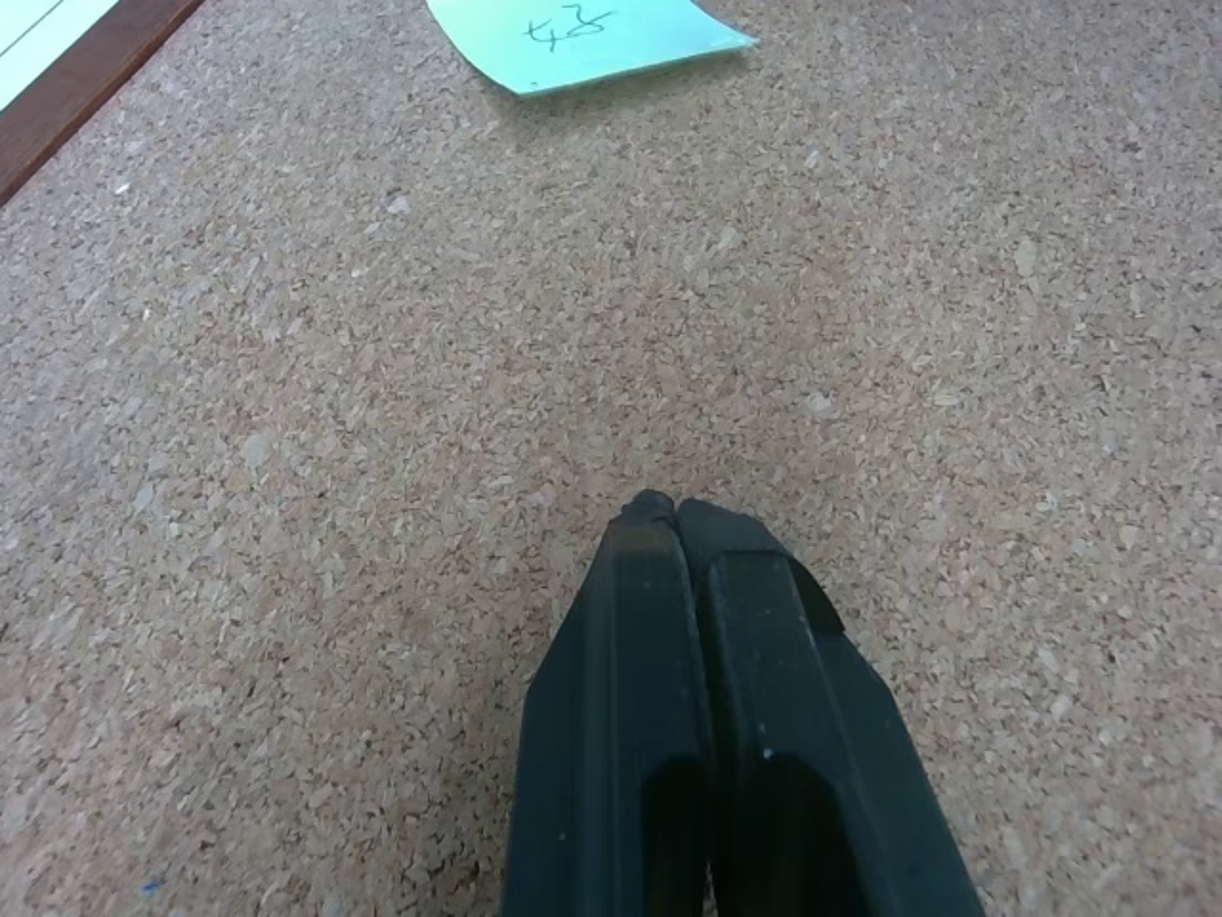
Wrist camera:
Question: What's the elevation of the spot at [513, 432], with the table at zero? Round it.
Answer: roughly 0 in

